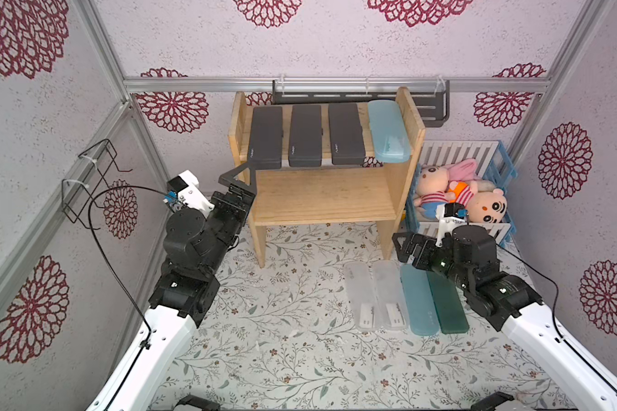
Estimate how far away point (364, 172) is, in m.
1.00
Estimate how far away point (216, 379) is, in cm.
83.5
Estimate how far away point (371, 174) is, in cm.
99.8
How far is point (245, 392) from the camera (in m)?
0.82
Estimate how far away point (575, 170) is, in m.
0.90
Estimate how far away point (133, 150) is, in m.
1.05
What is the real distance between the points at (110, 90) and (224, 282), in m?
0.61
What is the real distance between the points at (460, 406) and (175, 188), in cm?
78.8
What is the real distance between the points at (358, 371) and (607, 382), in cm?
52.3
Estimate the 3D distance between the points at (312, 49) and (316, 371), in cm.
83.3
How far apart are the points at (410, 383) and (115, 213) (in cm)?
90.3
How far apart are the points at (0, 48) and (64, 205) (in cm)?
29.2
